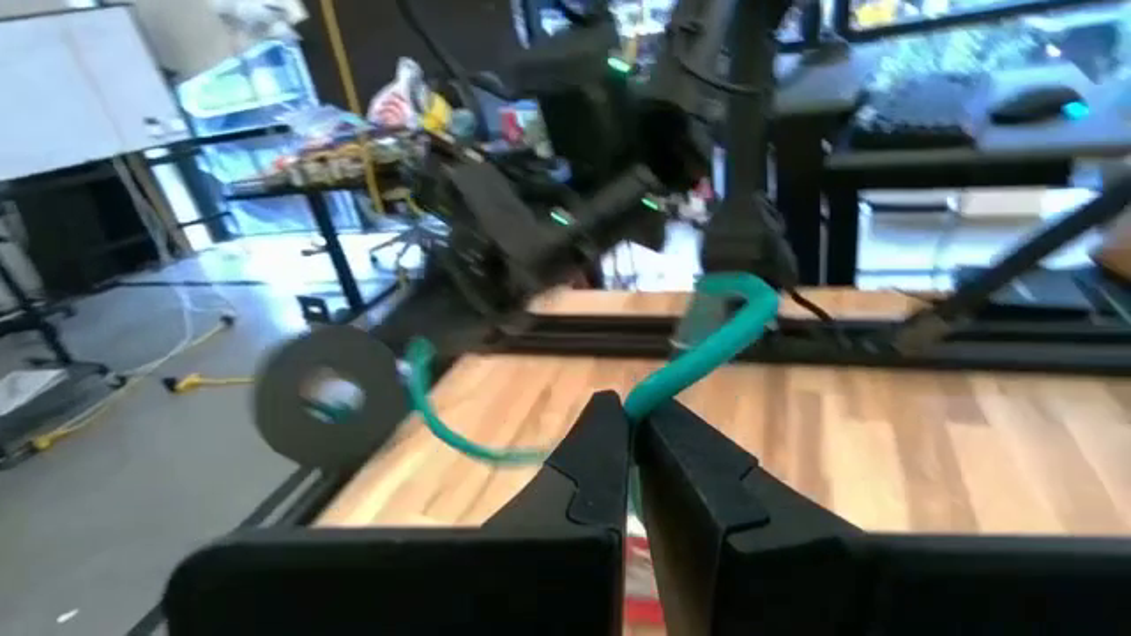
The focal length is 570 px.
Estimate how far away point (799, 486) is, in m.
0.47
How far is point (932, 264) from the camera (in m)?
2.44
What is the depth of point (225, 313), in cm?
345.3
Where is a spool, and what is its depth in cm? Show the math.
Pixel: (331, 398)
Opposite edges: (331, 327), (331, 469)
Span in pixels = 469 - 327 = 142 px
True span ≈ 6.7 cm
Depth = focal length · true span / span in pixels = 570 · 6.7 / 142 = 26.9 cm
